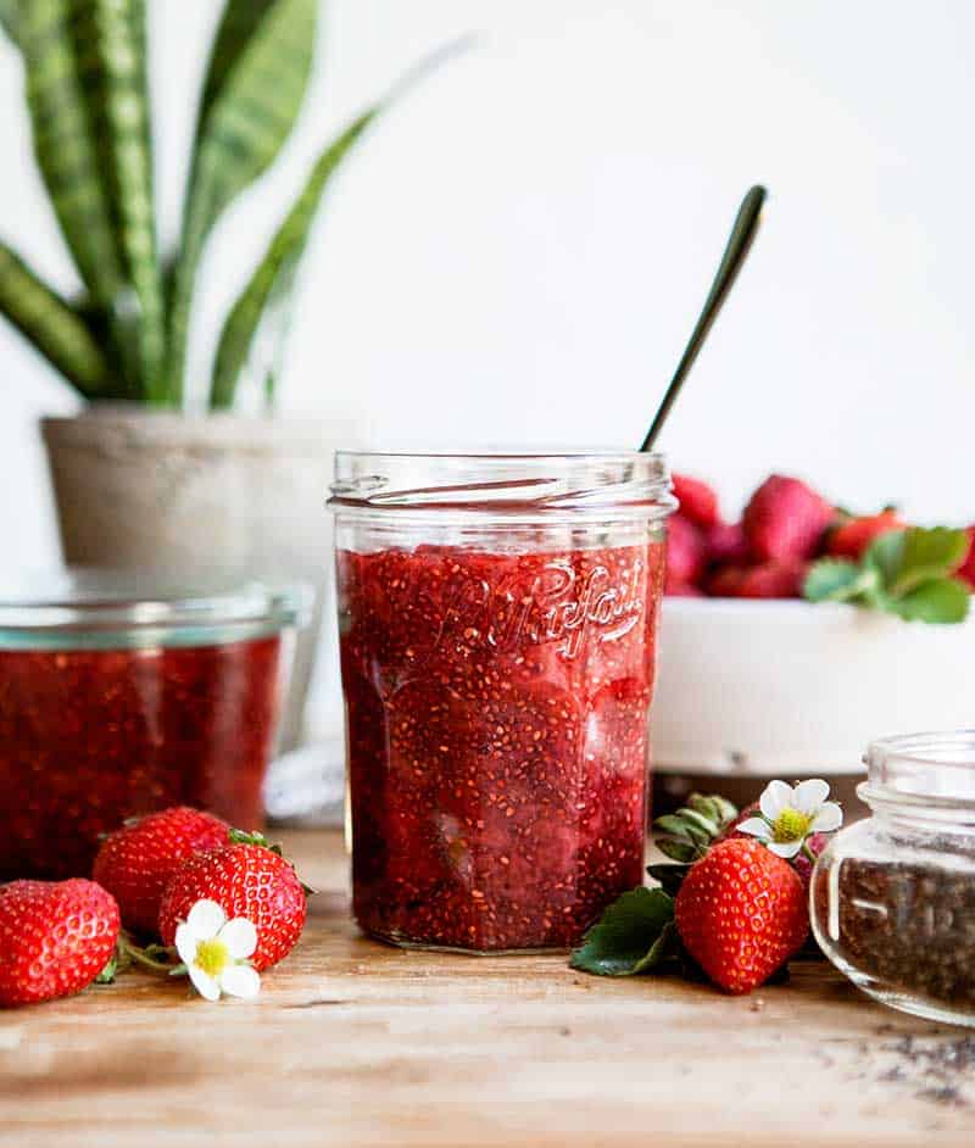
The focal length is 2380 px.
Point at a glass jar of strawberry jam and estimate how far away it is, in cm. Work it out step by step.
Position in the image: (499, 687)
Opposite edges: (484, 951), (510, 457)
Size in pixels = √((510 - 484)² + (951 - 457)²) = 495 px
True size ≈ 11.8 cm
Depth = focal length · true size / size in pixels = 2380 · 11.8 / 495 = 56.7 cm
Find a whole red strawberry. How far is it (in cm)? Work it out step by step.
Position in the image: (741, 913)
Opposite edges: (741, 837), (741, 992)
Size in pixels = 992 - 837 = 155 px
True size ≈ 3.6 cm
Depth = focal length · true size / size in pixels = 2380 · 3.6 / 155 = 55.3 cm
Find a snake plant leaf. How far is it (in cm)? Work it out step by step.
Position in the image: (290, 251)
Opposite edges: (210, 405), (466, 35)
Size in pixels = √((466 - 210)² + (405 - 35)²) = 450 px
True size ≈ 15.2 cm
Depth = focal length · true size / size in pixels = 2380 · 15.2 / 450 = 80.4 cm
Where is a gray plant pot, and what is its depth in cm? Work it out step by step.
Position in the image: (202, 507)
Opposite edges: (44, 419), (332, 583)
Size in pixels = √((332 - 44)² + (583 - 419)²) = 331 px
True size ≈ 10.9 cm
Depth = focal length · true size / size in pixels = 2380 · 10.9 / 331 = 78.4 cm
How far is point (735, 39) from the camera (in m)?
0.970
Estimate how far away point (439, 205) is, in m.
0.994
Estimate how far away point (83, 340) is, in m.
0.815
